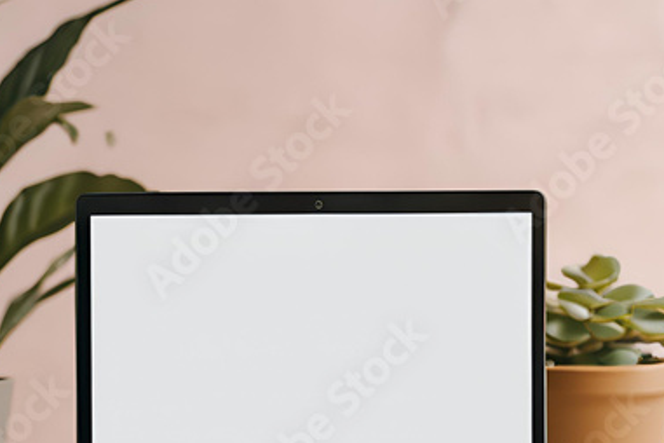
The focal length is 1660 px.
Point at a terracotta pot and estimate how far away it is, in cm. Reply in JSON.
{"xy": [607, 431], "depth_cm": 122.5}
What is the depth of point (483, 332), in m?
1.144
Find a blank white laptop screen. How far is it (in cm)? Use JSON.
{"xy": [311, 342], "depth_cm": 115.0}
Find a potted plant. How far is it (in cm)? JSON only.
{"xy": [609, 386], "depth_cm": 122.2}
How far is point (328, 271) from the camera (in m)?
1.150
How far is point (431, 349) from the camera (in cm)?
114.7
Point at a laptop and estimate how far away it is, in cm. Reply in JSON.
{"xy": [311, 407], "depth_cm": 114.5}
